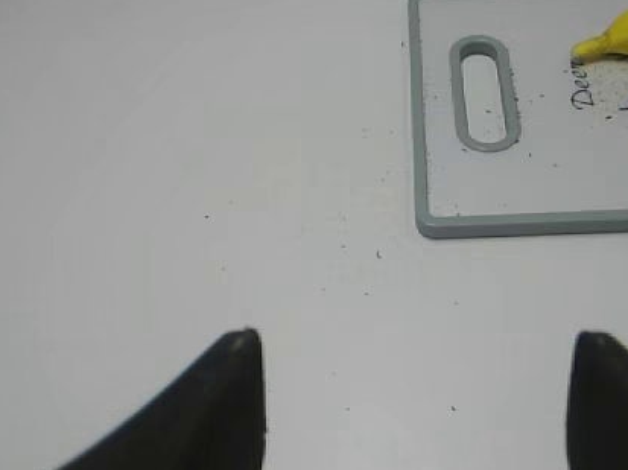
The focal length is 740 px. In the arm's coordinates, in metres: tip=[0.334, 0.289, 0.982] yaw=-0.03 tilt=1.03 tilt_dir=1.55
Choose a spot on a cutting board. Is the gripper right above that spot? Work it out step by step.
Cutting board: pixel (437, 172)
Going straight down, the gripper lands: below the image
Offset right in the image ≈ 0.014 m
Offset up in the image ≈ 0.235 m
Image right, in the arm's axes = (cos(yaw), sin(yaw)) = (cos(-0.03), sin(-0.03)) = (1.000, -0.030)
Image up, in the arm's axes = (-sin(yaw), cos(yaw)) = (0.030, 1.000)
Move = offset right × image right + offset up × image up = 0.014 × (1.000, -0.030) + 0.235 × (0.030, 1.000) = (0.021, 0.235) m
New position = tip + move = (0.334, 0.289) + (0.021, 0.235) = (0.355, 0.524) m
Distance to move = √(0.021² + 0.235²) = 0.236 m
Lined up (within 0.02 m)? 0.236 ≥ 0.02, so no
